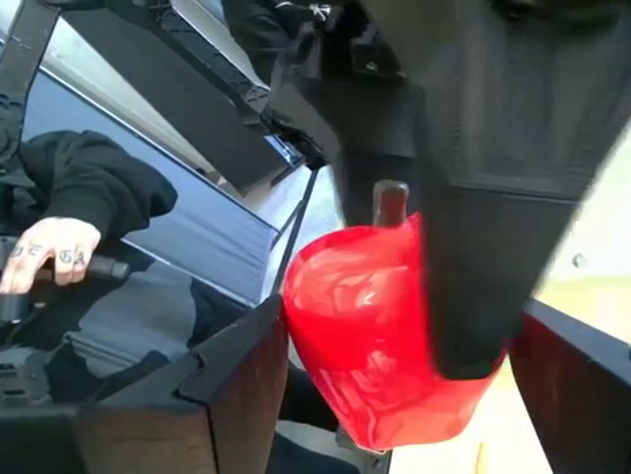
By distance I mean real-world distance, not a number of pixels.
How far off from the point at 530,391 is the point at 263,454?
0.057 metres

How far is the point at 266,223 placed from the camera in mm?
2550

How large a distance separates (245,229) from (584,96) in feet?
7.755

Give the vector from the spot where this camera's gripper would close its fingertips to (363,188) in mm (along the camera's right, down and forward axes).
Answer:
(-9, -32, 12)

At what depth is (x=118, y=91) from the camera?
9.739 ft

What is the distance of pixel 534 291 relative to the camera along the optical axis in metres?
0.076

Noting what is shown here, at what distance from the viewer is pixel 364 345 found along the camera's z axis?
0.286 feet

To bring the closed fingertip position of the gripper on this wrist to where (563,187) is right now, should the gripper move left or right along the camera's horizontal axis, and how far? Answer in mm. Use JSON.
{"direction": "right", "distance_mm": 20}

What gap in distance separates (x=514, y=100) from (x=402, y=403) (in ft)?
0.209

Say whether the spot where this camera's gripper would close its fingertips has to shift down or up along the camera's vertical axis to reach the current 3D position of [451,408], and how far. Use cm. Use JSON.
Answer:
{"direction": "down", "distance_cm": 1.9}

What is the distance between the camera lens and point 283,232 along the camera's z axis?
8.489 ft

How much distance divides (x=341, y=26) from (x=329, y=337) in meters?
0.087

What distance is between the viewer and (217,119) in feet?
9.428

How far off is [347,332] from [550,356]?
40 mm

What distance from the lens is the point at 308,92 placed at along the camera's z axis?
121mm

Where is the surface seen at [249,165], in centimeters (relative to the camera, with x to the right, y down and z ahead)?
(-46.5, -51.6, 314.1)

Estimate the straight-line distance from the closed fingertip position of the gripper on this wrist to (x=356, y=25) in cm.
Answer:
8.0

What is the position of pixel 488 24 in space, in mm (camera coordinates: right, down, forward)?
(26, -32, 60)

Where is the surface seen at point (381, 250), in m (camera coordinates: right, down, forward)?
(0.014, 0.003, 0.088)

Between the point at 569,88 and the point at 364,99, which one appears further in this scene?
the point at 364,99

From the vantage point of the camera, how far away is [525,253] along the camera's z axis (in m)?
0.073

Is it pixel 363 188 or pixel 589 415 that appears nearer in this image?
pixel 589 415

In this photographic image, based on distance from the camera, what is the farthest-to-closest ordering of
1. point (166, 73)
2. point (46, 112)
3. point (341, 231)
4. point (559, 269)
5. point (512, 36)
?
point (166, 73) → point (46, 112) → point (559, 269) → point (341, 231) → point (512, 36)

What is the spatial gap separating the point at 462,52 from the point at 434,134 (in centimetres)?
1.4

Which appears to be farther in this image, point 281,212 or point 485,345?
point 281,212

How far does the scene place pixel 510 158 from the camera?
0.067 meters

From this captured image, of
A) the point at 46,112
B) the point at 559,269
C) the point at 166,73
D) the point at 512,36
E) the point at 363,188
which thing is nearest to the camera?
the point at 512,36
